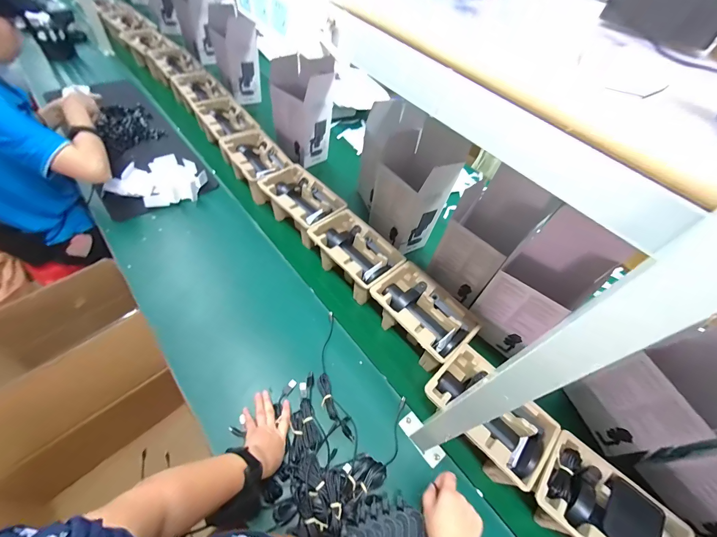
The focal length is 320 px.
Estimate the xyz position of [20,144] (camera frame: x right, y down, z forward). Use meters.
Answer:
(-0.781, -0.287, 0.729)

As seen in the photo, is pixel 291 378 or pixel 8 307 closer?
pixel 291 378

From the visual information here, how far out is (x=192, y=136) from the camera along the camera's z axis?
3.611ft

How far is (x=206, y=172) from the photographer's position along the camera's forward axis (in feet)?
3.19

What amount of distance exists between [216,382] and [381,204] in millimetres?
594

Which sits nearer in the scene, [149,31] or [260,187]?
[260,187]

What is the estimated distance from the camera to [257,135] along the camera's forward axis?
1.01 metres

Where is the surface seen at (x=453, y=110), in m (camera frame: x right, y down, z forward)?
(0.089, -0.148, 0.295)

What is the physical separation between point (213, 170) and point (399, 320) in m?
0.78

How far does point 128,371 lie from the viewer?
793mm

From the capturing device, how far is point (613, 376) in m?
0.63

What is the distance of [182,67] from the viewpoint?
124.1 centimetres

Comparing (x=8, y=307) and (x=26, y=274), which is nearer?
(x=8, y=307)

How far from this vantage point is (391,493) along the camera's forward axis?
568 mm

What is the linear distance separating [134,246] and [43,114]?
22.27 inches

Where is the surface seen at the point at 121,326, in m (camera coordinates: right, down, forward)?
(-0.558, 0.138, 0.742)

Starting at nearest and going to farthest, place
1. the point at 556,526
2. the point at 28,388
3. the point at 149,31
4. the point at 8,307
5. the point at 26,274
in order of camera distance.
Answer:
the point at 556,526, the point at 28,388, the point at 8,307, the point at 26,274, the point at 149,31

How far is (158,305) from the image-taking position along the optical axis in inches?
28.62

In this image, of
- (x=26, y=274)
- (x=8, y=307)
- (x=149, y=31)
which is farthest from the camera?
(x=149, y=31)

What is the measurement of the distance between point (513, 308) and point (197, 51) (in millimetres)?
1653

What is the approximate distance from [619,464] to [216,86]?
1621 millimetres

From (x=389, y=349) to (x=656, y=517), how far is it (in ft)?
1.77

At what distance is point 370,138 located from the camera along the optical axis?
920mm
